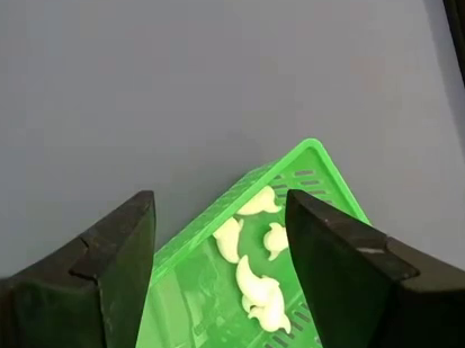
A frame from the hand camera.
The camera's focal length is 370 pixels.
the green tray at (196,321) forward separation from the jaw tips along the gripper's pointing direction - 7.1 centimetres
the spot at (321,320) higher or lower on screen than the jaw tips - lower
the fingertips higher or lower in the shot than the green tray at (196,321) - higher
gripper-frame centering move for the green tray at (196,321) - left by 0.3 centimetres, then down by 11.5 centimetres
